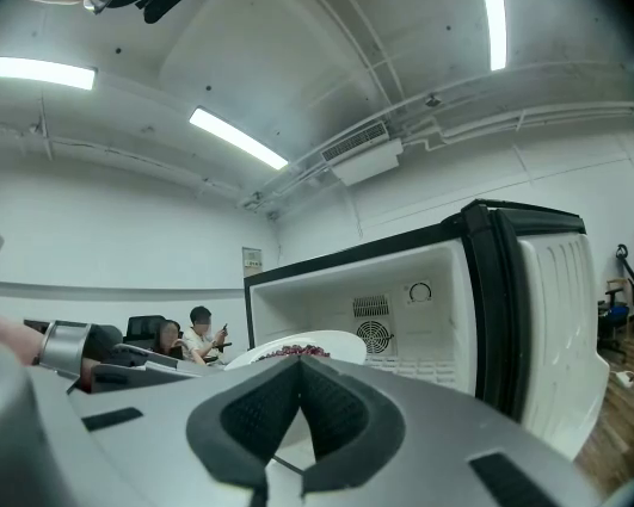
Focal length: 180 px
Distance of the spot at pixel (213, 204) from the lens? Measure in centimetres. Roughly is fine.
about 270 cm
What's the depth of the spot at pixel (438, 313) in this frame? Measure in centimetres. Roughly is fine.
about 33 cm
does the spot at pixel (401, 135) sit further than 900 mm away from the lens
yes
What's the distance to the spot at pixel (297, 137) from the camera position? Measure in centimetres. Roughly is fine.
about 243 cm
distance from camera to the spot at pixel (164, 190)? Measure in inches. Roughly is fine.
about 81 in
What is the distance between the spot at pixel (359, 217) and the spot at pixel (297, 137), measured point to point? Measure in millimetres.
about 1522 mm
